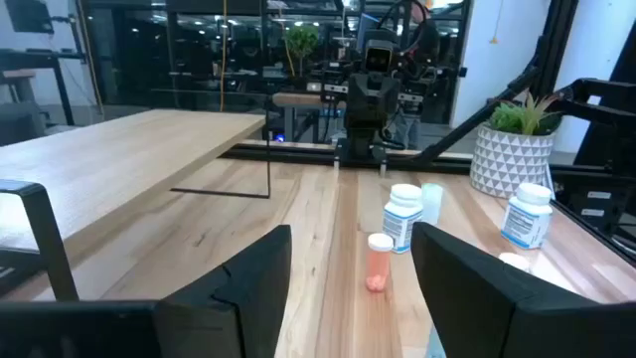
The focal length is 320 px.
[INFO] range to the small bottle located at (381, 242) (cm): 33.9
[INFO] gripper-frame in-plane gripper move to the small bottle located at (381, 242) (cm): 5.2 right; 11.9 down
